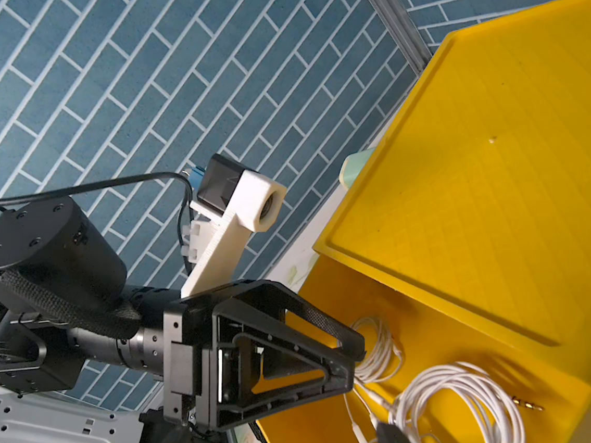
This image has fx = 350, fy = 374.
**Is the surface at column 409, row 236 further back in the scene than the surface at column 219, row 109?**
Nope

**Compute the depth of the surface at column 303, row 112 in camera coordinates.**
About 73.6 centimetres

**Guess how far the surface at column 33, row 52 is from the lens.**
About 53.9 centimetres

